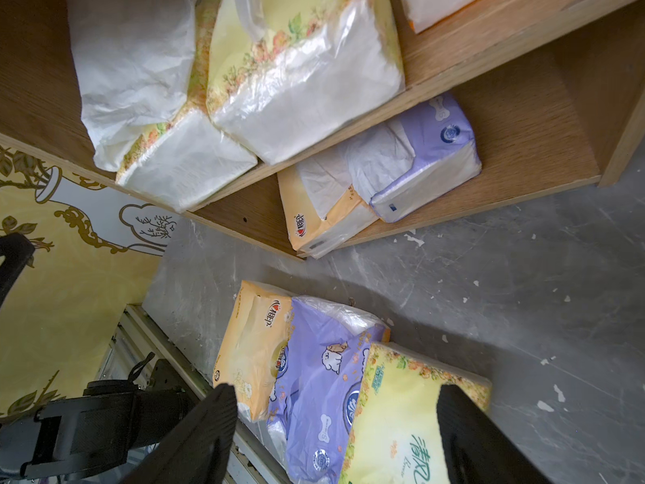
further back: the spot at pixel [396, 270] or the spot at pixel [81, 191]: spot at pixel [81, 191]
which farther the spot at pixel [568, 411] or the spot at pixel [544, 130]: spot at pixel [544, 130]
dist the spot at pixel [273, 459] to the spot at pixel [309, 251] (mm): 224
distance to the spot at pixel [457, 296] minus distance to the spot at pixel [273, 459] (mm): -58
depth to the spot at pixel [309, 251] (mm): 309
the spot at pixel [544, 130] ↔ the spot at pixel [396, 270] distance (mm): 174
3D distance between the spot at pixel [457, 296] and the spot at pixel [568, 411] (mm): 104
